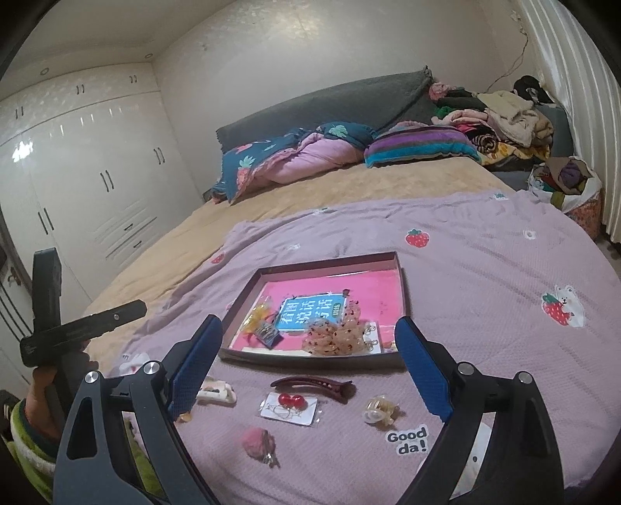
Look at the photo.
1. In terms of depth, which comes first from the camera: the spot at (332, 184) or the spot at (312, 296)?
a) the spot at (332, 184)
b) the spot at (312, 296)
b) the spot at (312, 296)
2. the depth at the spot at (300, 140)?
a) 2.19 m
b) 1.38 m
b) 1.38 m
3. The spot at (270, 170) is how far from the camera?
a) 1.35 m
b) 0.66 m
a) 1.35 m
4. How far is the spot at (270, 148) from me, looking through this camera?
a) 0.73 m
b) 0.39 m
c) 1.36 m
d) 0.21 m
c) 1.36 m
